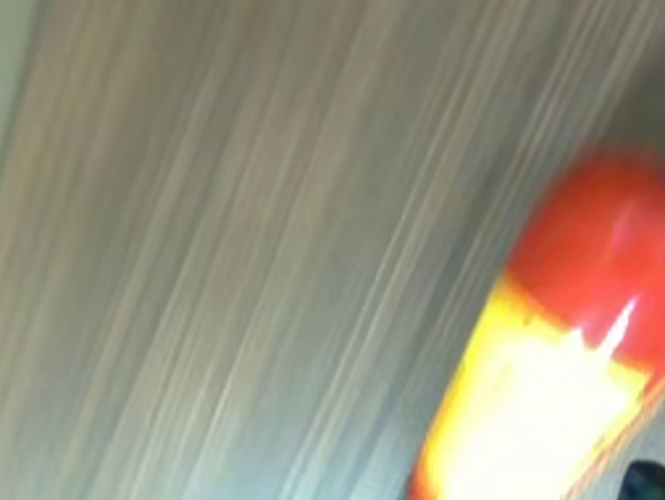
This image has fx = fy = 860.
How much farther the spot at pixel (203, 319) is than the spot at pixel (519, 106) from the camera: 0.07 m.
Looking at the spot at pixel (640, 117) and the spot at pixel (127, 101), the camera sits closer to the spot at pixel (640, 117).
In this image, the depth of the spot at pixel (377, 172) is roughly 0.34 m.
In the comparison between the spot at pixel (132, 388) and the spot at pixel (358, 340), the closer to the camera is the spot at pixel (358, 340).
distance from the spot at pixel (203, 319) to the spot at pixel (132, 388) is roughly 0.06 m
